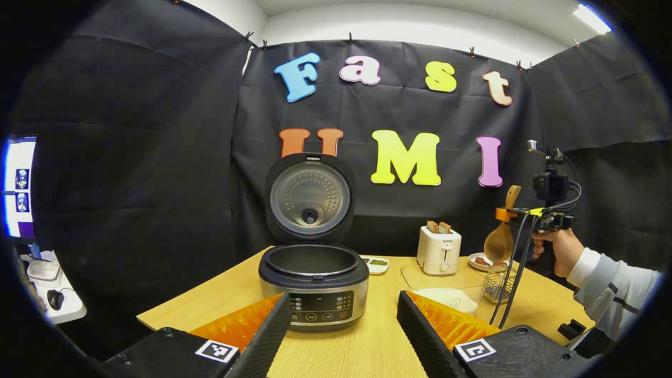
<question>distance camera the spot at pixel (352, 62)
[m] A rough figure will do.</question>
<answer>~1.09 metres</answer>
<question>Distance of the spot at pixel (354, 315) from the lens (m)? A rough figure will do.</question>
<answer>~0.37 metres</answer>
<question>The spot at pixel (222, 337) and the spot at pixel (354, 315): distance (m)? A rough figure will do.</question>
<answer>~0.36 metres</answer>
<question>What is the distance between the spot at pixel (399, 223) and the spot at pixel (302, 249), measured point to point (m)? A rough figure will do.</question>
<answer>~0.65 metres</answer>
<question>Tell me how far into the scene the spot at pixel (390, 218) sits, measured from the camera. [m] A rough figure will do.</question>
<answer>~1.04 metres</answer>
